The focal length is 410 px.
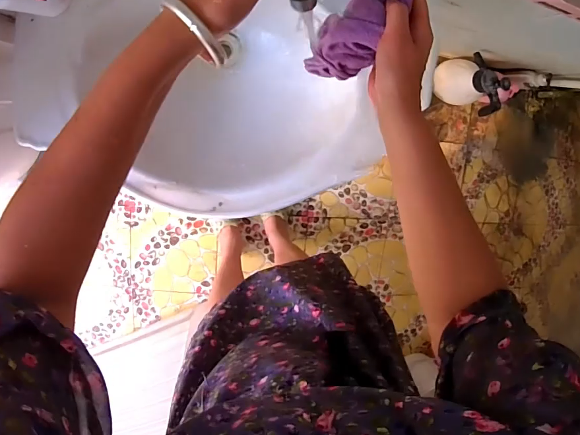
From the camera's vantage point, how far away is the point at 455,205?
0.359m

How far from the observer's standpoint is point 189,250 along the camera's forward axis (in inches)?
53.50

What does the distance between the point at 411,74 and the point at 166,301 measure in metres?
1.264

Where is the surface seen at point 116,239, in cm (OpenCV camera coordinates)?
(-58.6, 8.1, 129.1)

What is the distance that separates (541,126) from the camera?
1460 millimetres

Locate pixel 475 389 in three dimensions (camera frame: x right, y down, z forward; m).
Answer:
(0.149, 0.139, 0.281)

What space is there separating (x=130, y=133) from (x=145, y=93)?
2.9 centimetres

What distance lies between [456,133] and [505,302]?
3.933 feet

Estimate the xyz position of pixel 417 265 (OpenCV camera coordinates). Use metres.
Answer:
(0.126, 0.048, 0.386)

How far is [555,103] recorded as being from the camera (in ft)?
4.673

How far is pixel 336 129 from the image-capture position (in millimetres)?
564

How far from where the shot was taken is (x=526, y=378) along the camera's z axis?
25.0cm

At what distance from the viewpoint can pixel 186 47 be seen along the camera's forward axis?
23.5cm

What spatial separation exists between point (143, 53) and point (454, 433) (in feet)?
1.039

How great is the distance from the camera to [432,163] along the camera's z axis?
1.177 feet

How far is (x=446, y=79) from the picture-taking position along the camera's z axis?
120.7cm

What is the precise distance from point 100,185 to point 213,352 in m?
0.499
